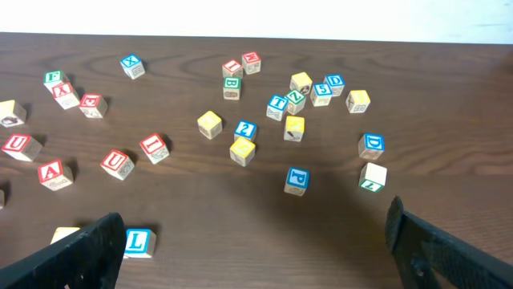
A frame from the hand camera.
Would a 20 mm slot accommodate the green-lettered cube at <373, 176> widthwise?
no
